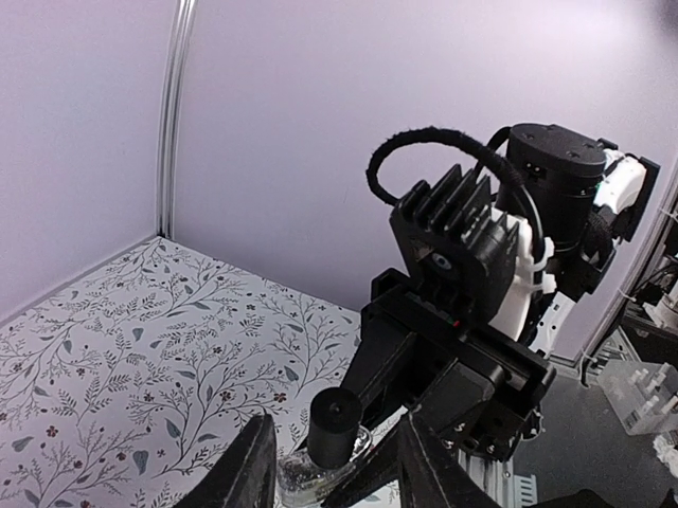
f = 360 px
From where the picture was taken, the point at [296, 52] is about 59.5 centimetres away.
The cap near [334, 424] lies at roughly 9.5 centimetres from the camera.
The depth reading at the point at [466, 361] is 13.6 centimetres.
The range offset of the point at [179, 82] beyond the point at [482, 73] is 15.5 centimetres.
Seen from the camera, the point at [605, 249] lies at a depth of 21.0 centimetres.
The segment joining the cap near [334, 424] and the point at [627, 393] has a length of 76.0 centimetres.
